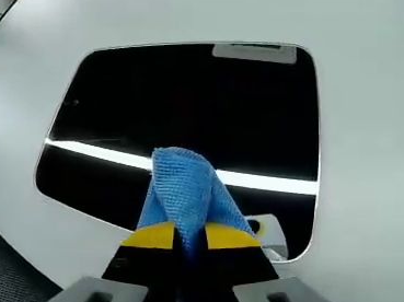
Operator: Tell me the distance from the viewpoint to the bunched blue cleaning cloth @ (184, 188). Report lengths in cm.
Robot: 10.5cm
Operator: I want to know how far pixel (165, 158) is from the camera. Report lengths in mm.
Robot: 115mm
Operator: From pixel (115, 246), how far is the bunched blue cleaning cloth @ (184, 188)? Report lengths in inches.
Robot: 3.4in
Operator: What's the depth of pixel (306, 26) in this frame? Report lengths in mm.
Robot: 181mm
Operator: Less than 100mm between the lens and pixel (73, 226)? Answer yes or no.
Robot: no
